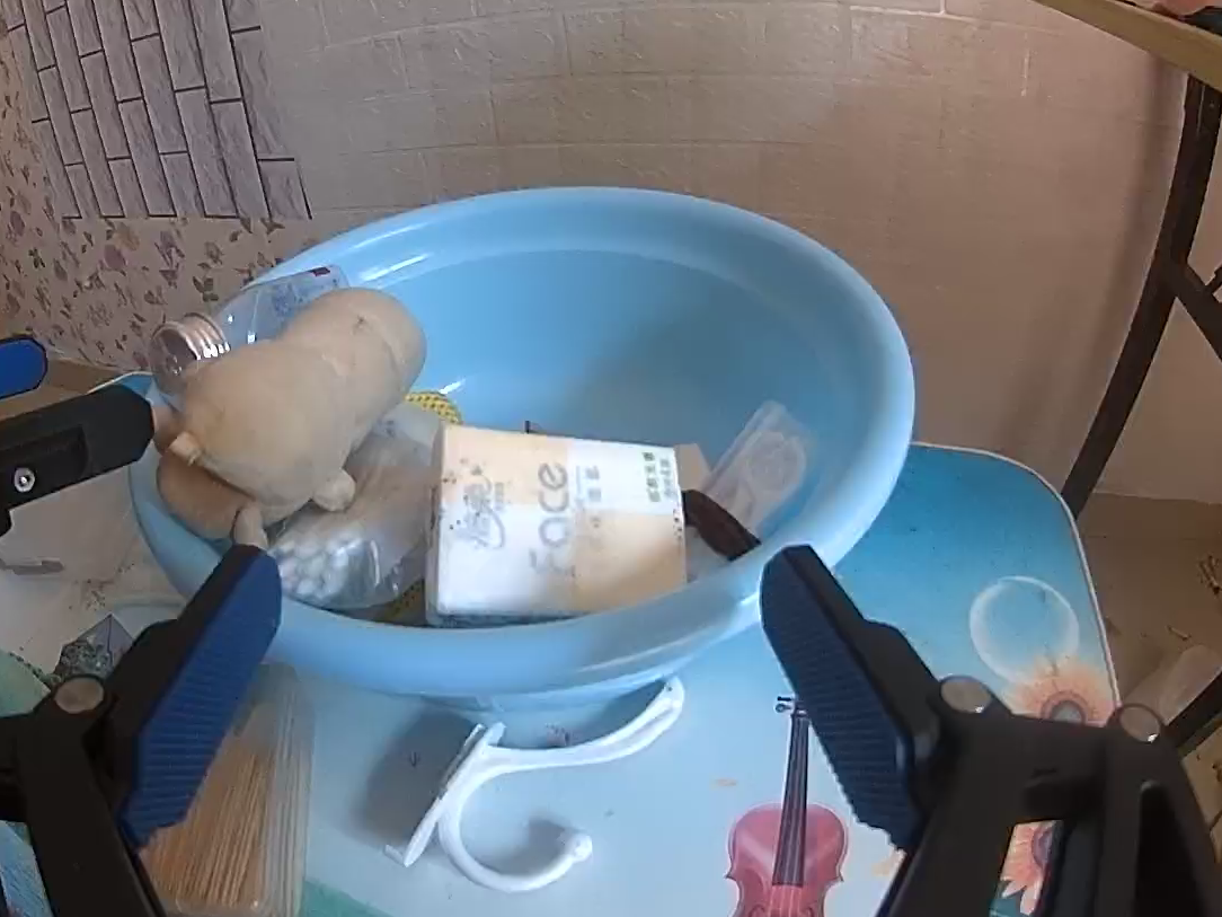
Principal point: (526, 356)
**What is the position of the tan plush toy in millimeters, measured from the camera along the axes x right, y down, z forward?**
(-57, 13, 148)

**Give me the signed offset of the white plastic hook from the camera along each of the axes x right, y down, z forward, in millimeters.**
(-11, 116, 179)

